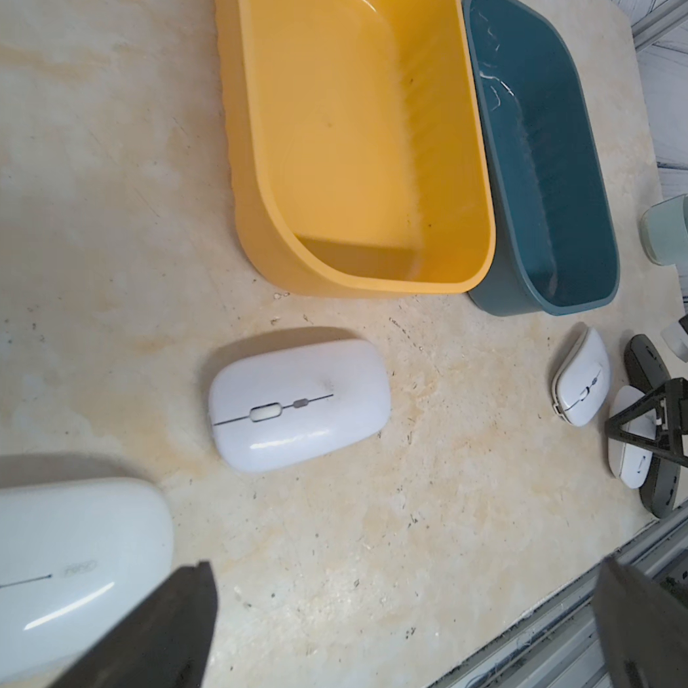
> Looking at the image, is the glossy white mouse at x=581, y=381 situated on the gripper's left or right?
Should be right.
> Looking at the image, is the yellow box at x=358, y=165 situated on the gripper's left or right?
Should be left.
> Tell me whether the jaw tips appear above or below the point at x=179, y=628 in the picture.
The jaw tips appear above the point at x=179, y=628 in the picture.
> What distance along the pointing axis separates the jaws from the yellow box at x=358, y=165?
Approx. 25.5 cm.
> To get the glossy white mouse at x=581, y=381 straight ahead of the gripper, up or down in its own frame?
It's down in the gripper's frame.
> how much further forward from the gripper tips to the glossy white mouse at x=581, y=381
29.7 cm.
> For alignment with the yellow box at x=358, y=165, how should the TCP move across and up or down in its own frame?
Shift 2.2 cm left and 4.3 cm up.
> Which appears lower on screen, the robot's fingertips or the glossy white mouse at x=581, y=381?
In the image, the robot's fingertips appear lower than the glossy white mouse at x=581, y=381.
